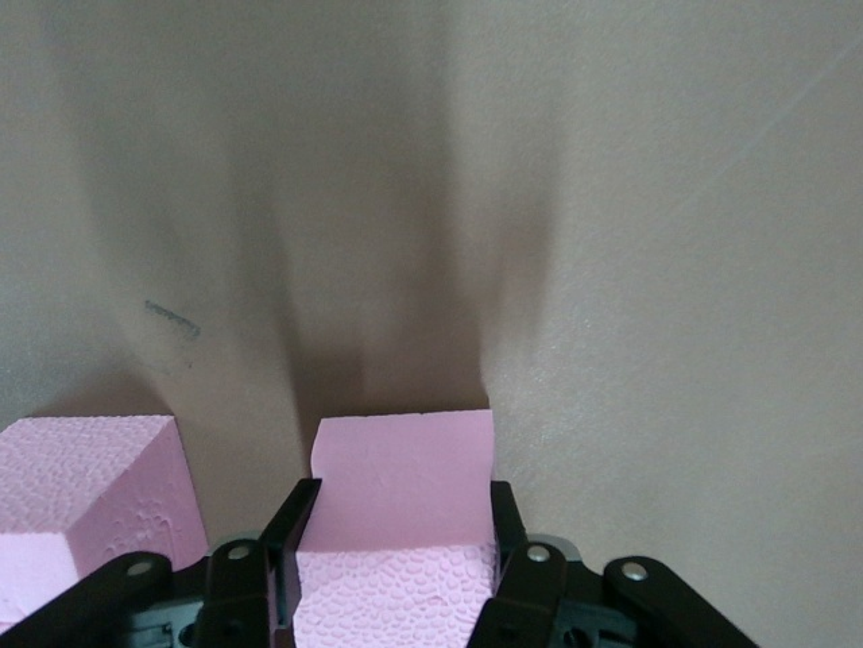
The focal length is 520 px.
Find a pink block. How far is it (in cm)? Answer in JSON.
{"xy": [397, 550], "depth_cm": 12.9}
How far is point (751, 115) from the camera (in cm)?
14.8
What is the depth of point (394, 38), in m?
0.144
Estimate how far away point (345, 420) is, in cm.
18.3
